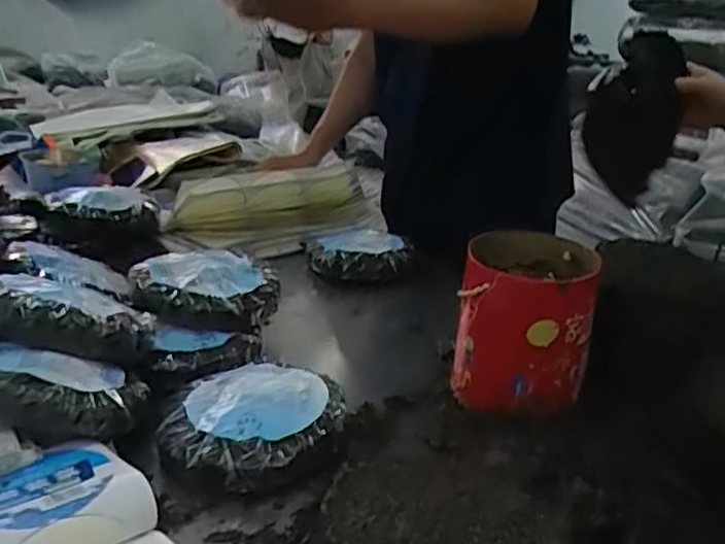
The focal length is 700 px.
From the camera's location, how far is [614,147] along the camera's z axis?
2.829 feet

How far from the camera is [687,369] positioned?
772 mm

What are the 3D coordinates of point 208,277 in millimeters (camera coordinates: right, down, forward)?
(-203, 7, 926)

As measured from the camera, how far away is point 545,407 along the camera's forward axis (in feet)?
2.589

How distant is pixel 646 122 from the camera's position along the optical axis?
843 mm

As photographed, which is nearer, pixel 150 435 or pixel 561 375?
pixel 150 435

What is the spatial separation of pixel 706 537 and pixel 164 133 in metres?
1.441

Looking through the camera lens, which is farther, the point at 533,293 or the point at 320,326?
the point at 320,326

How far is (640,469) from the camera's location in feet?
2.196

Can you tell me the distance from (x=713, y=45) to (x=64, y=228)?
7.437 ft

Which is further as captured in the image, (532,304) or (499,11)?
(499,11)

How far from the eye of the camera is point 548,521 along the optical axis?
584mm

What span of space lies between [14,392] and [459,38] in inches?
30.95

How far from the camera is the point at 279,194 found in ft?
4.496

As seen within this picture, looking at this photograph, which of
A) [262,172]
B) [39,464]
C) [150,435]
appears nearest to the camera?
[39,464]

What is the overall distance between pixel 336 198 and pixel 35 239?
2.007ft

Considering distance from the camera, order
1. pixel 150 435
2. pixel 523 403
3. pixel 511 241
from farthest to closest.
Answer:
pixel 511 241, pixel 523 403, pixel 150 435

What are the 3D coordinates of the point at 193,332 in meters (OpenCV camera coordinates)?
(-0.210, 0.075, 0.868)

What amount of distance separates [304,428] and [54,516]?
0.244 metres

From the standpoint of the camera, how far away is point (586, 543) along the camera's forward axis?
593mm

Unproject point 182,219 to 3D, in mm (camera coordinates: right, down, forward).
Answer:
(-325, -94, 1267)

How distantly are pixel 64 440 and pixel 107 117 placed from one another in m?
1.307

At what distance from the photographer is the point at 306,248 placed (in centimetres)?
130.5
